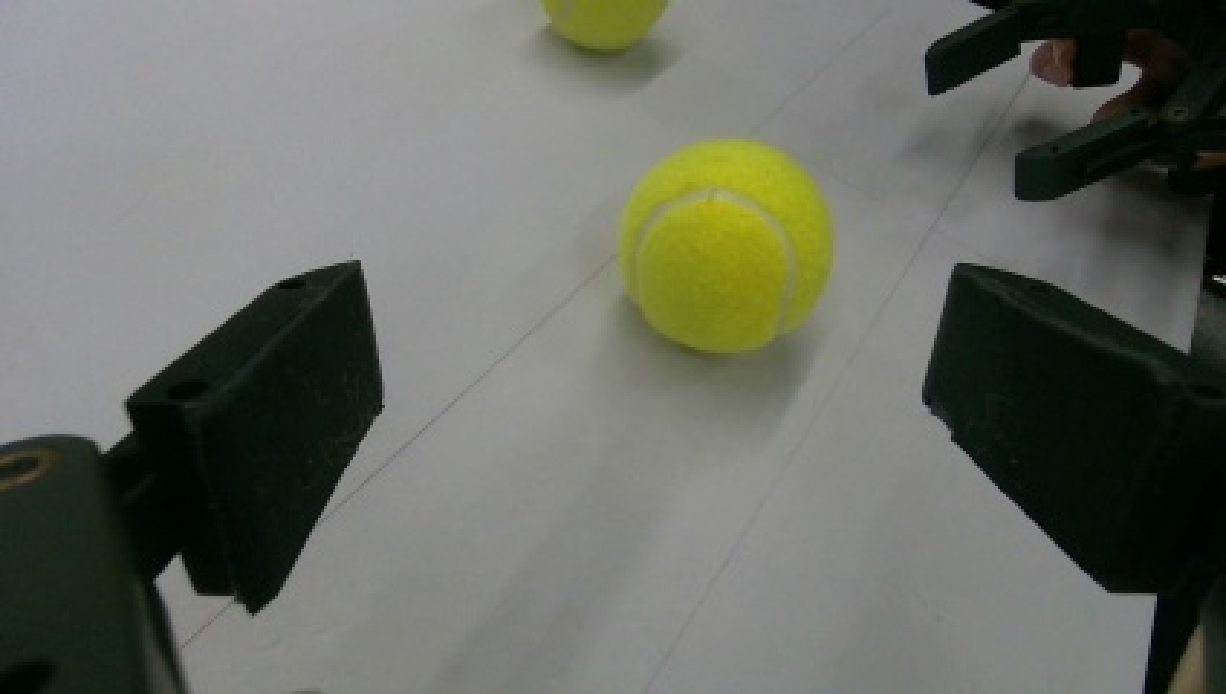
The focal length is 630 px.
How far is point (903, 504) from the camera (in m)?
0.190
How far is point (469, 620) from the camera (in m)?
0.154
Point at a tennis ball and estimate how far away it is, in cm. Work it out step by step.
Pixel: (727, 244)
Endpoints: (620, 245), (831, 245)
Size in pixels = 831 - 620 = 211 px
True size ~ 6.1 cm
Depth = focal length * true size / size in pixels = 630 * 6.1 / 211 = 18.2 cm
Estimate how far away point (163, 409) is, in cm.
6.0
